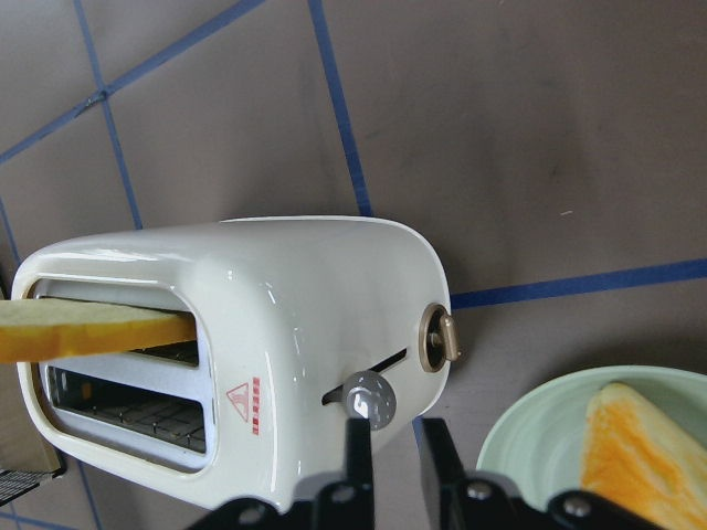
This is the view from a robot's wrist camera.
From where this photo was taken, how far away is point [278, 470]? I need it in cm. Close to 20.6 centimeters.
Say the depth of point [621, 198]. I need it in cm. Around 27.2 centimeters.
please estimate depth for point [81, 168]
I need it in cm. 51.0 centimeters, roughly.
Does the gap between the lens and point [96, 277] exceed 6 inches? Yes
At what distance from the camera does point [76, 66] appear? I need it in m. 0.483 meters.
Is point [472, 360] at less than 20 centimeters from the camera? No
